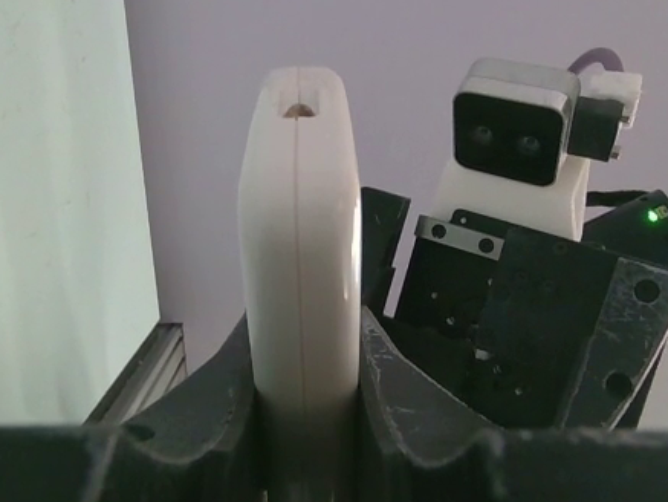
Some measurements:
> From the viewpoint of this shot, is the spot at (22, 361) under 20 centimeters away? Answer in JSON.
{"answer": false}
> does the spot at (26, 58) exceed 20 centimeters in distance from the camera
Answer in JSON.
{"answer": true}
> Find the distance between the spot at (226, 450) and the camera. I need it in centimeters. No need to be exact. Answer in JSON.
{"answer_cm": 7}
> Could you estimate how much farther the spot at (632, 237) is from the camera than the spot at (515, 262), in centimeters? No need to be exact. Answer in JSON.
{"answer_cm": 5}
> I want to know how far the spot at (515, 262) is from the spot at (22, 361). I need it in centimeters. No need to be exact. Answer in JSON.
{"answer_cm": 32}
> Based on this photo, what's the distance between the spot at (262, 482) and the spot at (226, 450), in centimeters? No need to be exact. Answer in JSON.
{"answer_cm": 4}
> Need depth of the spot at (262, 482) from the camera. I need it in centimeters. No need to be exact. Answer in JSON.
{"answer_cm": 11}
